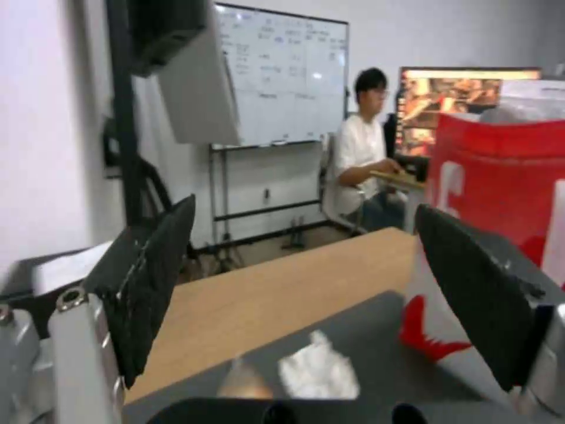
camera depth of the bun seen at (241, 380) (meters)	0.43
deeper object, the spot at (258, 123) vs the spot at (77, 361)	spot at (258, 123)
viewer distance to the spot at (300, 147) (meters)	3.35
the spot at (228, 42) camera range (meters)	2.67
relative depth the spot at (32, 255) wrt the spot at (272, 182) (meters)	-2.74
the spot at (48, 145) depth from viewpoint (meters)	0.49
